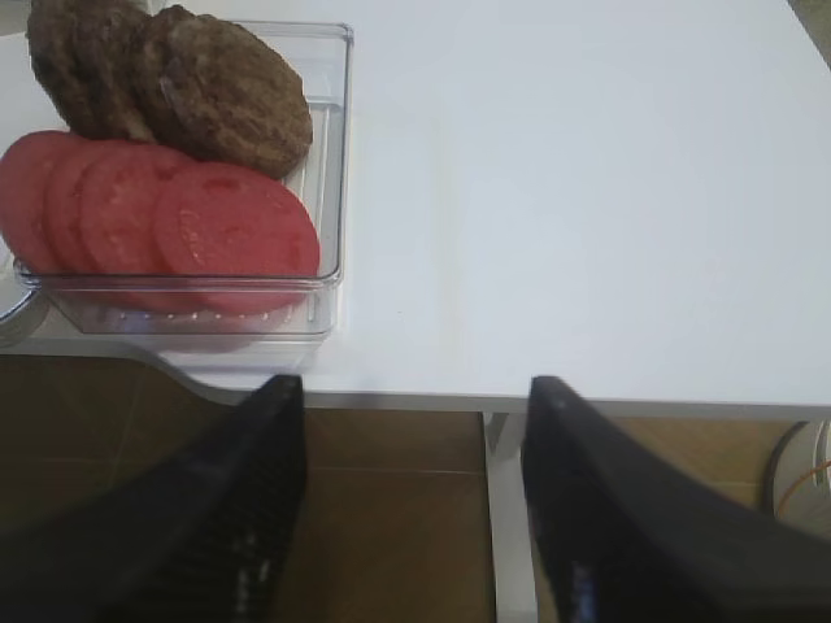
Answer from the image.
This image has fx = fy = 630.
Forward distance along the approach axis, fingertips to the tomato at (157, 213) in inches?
6.5 inches
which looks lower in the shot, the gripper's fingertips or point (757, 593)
point (757, 593)
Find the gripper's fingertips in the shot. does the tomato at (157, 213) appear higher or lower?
higher
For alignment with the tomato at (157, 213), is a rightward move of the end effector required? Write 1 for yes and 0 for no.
0
